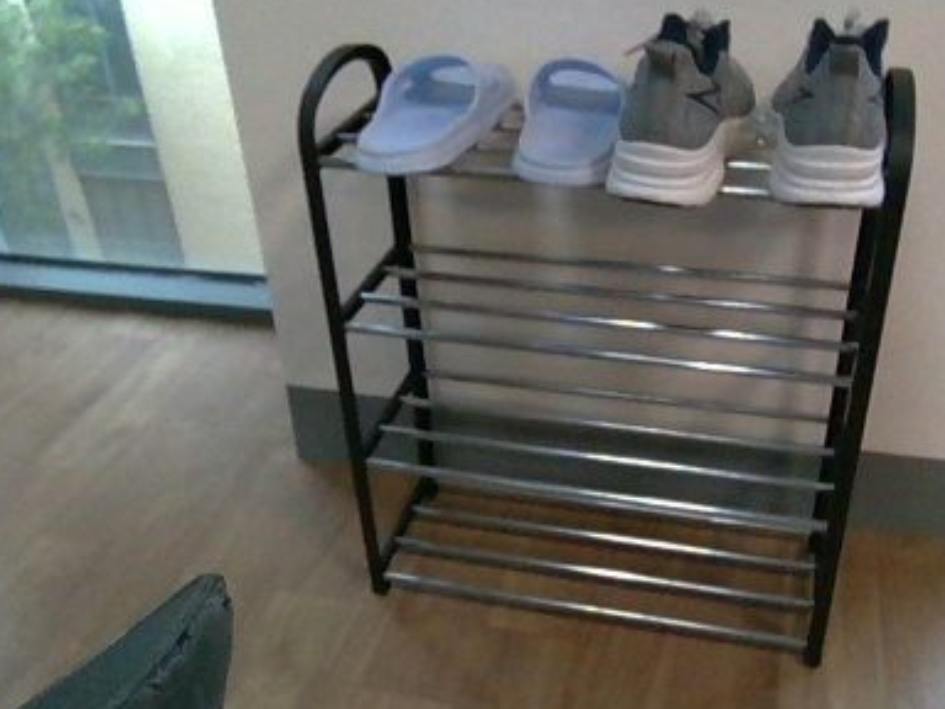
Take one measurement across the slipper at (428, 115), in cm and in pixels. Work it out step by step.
Real size ≈ 9.6 cm
Edges: (382, 94), (477, 139)
Size in pixels = √((477 − 382)² + (139 − 94)²) = 105 px
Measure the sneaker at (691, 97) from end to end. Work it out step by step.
Real size ≈ 13.9 cm
Edges: (659, 200), (714, 26)
Size in pixels = √((714 − 659)² + (200 − 26)²) = 182 px
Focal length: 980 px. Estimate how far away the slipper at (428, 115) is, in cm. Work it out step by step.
Depth = focal length × real size / size in pixels = 980 × 9.6 / 105 = 89.6 cm
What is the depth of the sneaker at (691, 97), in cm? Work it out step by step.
Depth = focal length × real size / size in pixels = 980 × 13.9 / 182 = 74.8 cm
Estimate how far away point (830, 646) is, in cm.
105.3
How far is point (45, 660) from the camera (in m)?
1.084
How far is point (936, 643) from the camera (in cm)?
105.5
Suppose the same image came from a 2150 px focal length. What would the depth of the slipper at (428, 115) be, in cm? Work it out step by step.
Depth = focal length × real size / size in pixels = 2150 × 9.6 / 105 = 196.6 cm
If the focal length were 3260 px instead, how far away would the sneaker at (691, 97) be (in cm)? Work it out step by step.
Depth = focal length × real size / size in pixels = 3260 × 13.9 / 182 = 249.0 cm
